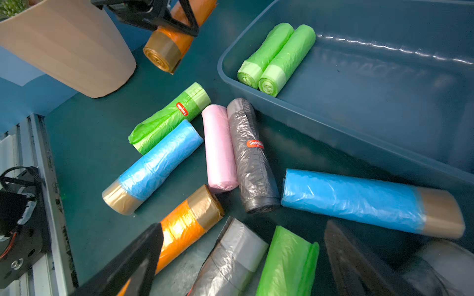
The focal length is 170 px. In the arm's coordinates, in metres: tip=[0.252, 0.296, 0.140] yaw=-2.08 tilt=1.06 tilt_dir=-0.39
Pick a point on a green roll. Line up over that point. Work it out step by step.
Green roll: pixel (286, 264)
Spot straight below the gripper: (259, 247)
Offset right in the picture ≈ 0.024 m
Offset up in the picture ≈ -0.013 m
Picture right, in the arm's axes = (cos(yaw), sin(yaw)) = (cos(-2.08), sin(-2.08)) = (-0.487, -0.873)
Picture up, in the arm's axes = (-sin(yaw), cos(yaw)) = (0.873, -0.487)
Move = offset right · picture right + offset up · picture up = 0.024 · (-0.487, -0.873) + (-0.013) · (0.873, -0.487) = (-0.023, -0.015) m
New position = tip + move = (0.252, 0.296) + (-0.023, -0.015) = (0.229, 0.281) m
Length of the move = √((-0.023)² + (-0.015)²) = 0.027 m
Lined up before the move (within 0.02 m)? 0.027 ≥ 0.02, so no
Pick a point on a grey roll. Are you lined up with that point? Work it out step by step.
Grey roll: pixel (231, 262)
Spot straight below the gripper: (259, 247)
Offset right in the picture ≈ -0.029 m
Offset up in the picture ≈ -0.012 m
Picture right, in the arm's axes = (cos(yaw), sin(yaw)) = (cos(-2.08), sin(-2.08)) = (-0.487, -0.873)
Picture up, in the arm's axes = (-sin(yaw), cos(yaw)) = (0.873, -0.487)
Move = offset right · picture right + offset up · picture up = -0.029 · (-0.487, -0.873) + (-0.012) · (0.873, -0.487) = (0.004, 0.031) m
New position = tip + move = (0.252, 0.296) + (0.004, 0.031) = (0.256, 0.327) m
Length of the move = √(0.004² + 0.031²) = 0.031 m
Lined up (within 0.02 m)? 0.031 ≥ 0.02, so no
